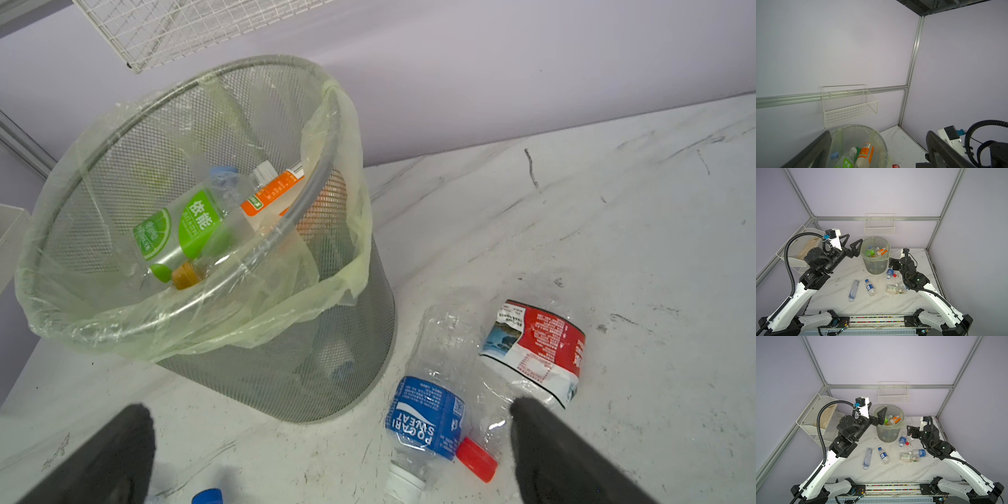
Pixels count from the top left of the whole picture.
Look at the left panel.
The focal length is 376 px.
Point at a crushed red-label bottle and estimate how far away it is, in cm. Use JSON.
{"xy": [534, 350], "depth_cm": 34.7}
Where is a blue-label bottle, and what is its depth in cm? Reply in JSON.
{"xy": [425, 419], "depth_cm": 32.4}
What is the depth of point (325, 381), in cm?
34.1
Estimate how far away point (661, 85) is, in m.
0.494
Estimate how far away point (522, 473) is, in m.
0.090
